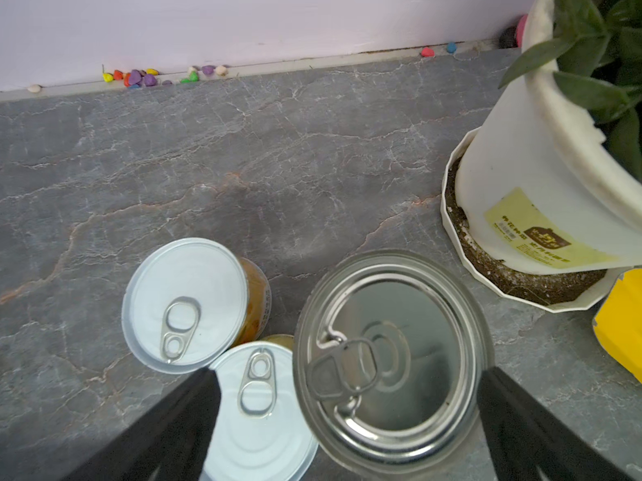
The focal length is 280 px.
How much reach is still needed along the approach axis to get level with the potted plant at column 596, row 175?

Approximately 1.6 inches.

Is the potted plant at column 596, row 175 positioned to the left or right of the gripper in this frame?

The answer is right.

